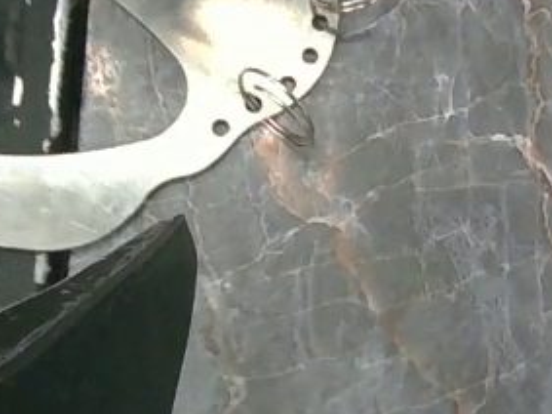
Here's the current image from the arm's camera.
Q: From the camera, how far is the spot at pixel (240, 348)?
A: 20.1 cm
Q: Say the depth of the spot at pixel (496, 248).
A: 20.5 cm
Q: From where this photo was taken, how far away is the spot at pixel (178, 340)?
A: 14.0 cm
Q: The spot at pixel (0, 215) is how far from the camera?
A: 20.1 cm
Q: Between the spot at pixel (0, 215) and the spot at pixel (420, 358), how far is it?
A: 10.2 cm
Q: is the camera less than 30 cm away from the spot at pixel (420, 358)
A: yes
